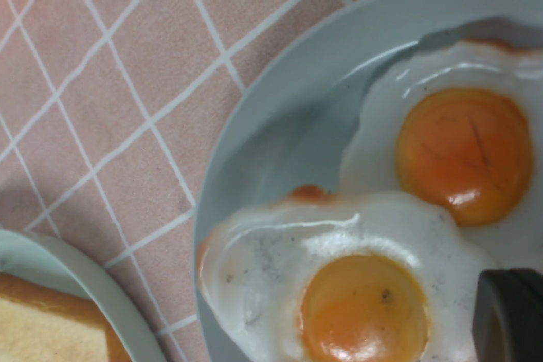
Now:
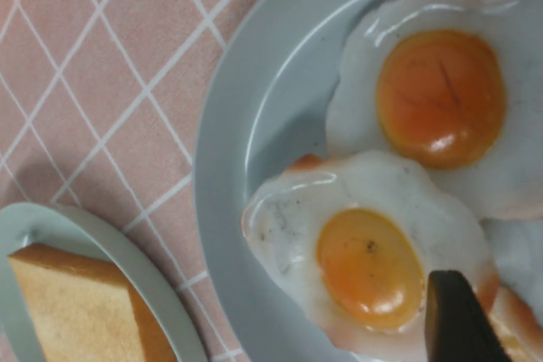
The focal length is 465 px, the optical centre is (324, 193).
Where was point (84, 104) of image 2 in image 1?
[78, 131]
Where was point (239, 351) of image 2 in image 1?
out of view
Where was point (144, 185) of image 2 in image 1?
[134, 220]
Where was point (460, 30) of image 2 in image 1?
[493, 92]
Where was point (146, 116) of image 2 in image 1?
[146, 148]
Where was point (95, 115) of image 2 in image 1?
[89, 143]
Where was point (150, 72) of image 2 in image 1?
[157, 104]
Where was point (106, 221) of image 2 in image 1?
[86, 254]
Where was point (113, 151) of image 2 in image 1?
[104, 182]
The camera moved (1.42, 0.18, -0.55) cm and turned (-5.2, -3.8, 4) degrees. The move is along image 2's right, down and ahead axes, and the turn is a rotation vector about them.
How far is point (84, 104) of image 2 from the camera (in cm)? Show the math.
Match in image 1: (78, 131)
Lens distortion: small
Without the rotation = (78, 131) rotated by (5.2, 3.8, -4) degrees = (108, 106)
Shift in x = 108 - 84 = 24 px
Pixels from centre = 108 - 324 = -216 px
Depth = (focal length * move right - pixels from centre * move ahead) / shift = (465 * 1.42 - (-216) * (-0.55)) / 24 = (660.3 - 118.8) / 24 = 541.5 / 24 = 22.6 cm
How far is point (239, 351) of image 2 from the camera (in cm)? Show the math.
Match in image 1: out of view, so can't triangulate
Estimated depth ~ 22.6 cm
